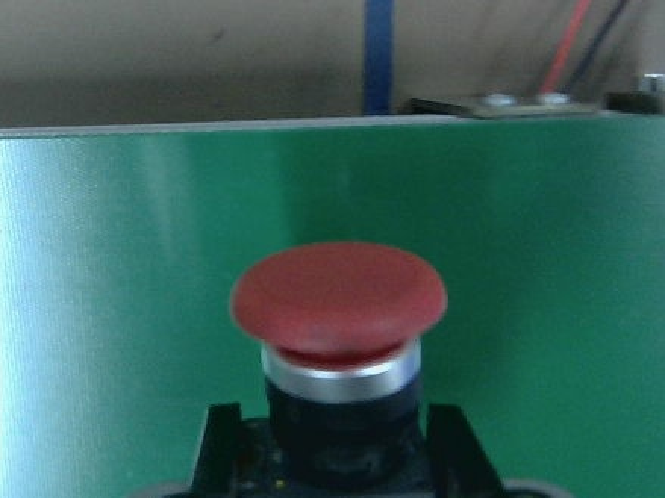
Side to side, the width of the red button is about 4.2 cm.
From the viewpoint of this photo, the red button is 13.2 cm away.
